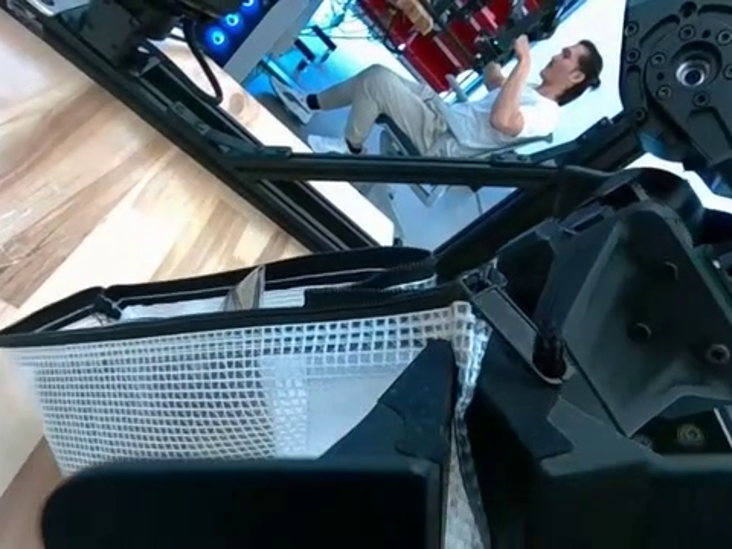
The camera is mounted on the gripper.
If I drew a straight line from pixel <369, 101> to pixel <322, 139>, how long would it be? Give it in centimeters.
37.1 centimeters
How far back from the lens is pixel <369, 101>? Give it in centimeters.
230.0 centimeters
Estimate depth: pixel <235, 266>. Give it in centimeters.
43.1 centimeters
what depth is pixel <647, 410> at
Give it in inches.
4.5 inches
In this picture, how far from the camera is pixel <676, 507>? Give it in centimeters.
3.3 centimeters
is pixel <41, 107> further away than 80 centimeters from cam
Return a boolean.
False
